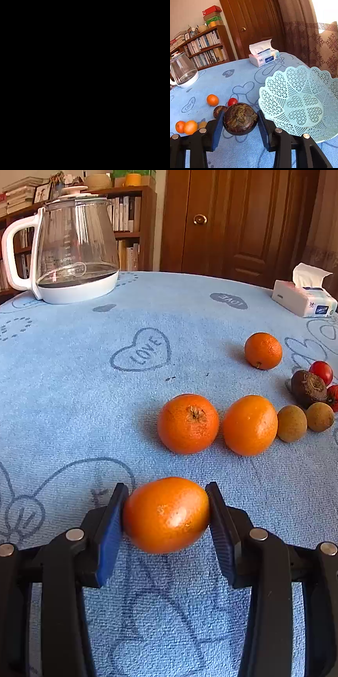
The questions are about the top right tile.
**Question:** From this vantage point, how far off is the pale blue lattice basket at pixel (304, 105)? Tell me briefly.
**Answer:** Roughly 20.9 centimeters.

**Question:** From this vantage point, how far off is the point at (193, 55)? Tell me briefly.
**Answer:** Roughly 127.4 centimeters.

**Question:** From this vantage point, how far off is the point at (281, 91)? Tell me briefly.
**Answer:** Roughly 24.9 centimeters.

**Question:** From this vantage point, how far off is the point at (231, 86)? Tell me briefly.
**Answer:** Roughly 34.2 centimeters.

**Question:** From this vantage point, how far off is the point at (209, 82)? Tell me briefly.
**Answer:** Roughly 40.4 centimeters.

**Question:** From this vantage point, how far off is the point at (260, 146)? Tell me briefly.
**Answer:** Roughly 15.5 centimeters.

